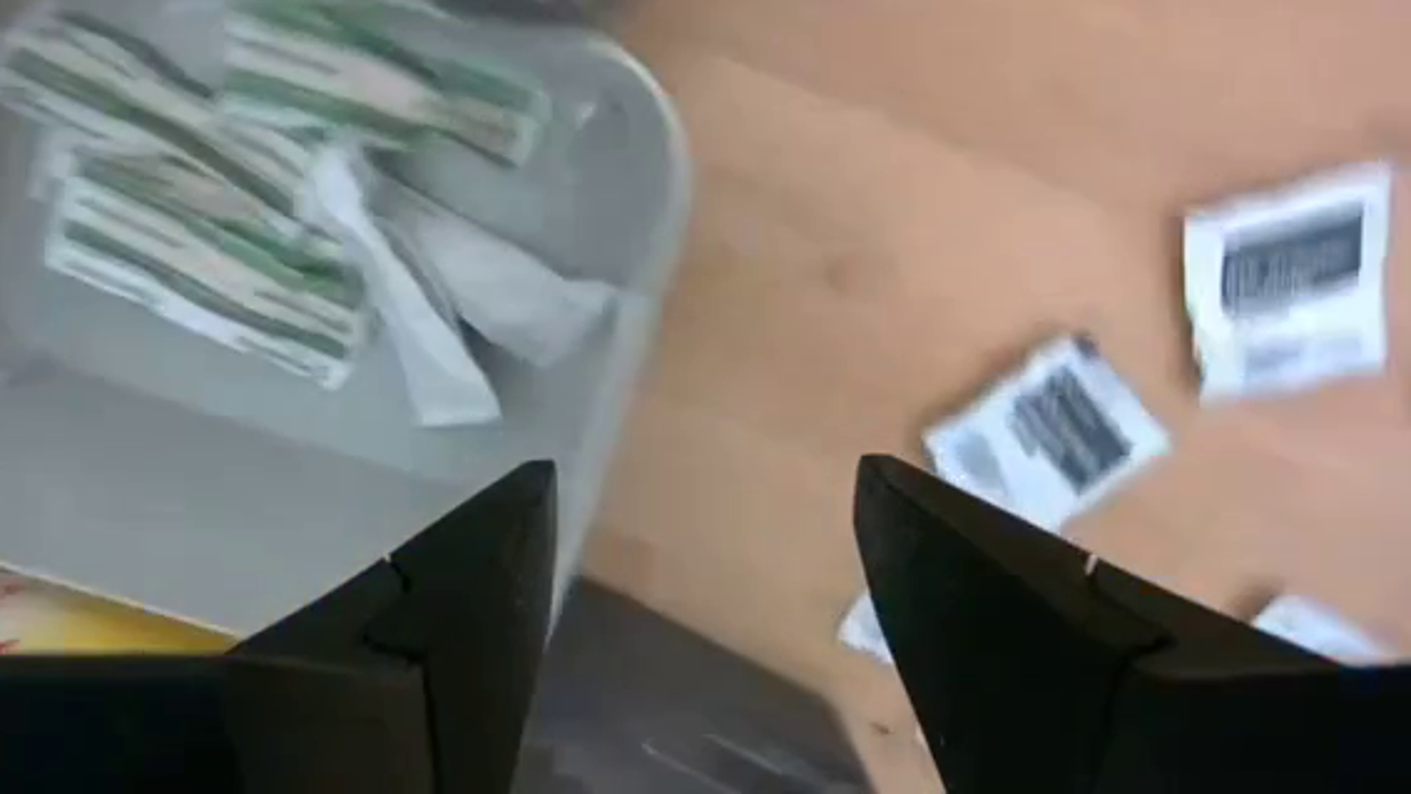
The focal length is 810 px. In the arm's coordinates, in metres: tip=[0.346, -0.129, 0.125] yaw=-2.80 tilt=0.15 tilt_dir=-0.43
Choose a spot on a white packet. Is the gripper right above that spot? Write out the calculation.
White packet: at (1287, 245)
Where the gripper would land: (714, 307)
Gap right in the picture ~ 0.152 m
Gap up in the picture ~ 0.021 m
Picture right, in the arm's axes = (cos(yaw), sin(yaw)) = (cos(-2.80), sin(-2.80)) = (-0.942, -0.335)
Picture up, in the arm's axes = (-sin(yaw), cos(yaw)) = (0.335, -0.942)
Move = gap right * picture right + gap up * picture up = 0.152 * (-0.942, -0.335) + 0.021 * (0.335, -0.942) = (-0.136, -0.071) m
Target = tip + move = (0.346, -0.129) + (-0.136, -0.071) = (0.210, -0.200) m
Distance to move = sqrt((-0.136)**2 + (-0.071)**2) = 0.153 m
Lined up (within 0.02 m)? 0.153 >= 0.02, so no
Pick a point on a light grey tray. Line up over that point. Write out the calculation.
Light grey tray: at (65, 444)
Where the gripper would land: (714, 307)
Gap right in the picture ~ -0.175 m
Gap up in the picture ~ -0.034 m
Picture right, in the arm's axes = (cos(yaw), sin(yaw)) = (cos(-2.80), sin(-2.80)) = (-0.942, -0.335)
Picture up, in the arm's axes = (-sin(yaw), cos(yaw)) = (0.335, -0.942)
Move = gap right * picture right + gap up * picture up = -0.175 * (-0.942, -0.335) + (-0.034) * (0.335, -0.942) = (0.153, 0.091) m
Target = tip + move = (0.346, -0.129) + (0.153, 0.091) = (0.499, -0.038) m
Distance to move = sqrt(0.153**2 + 0.091**2) = 0.178 m
Already lined up (within 0.02 m)? 0.178 >= 0.02, so no
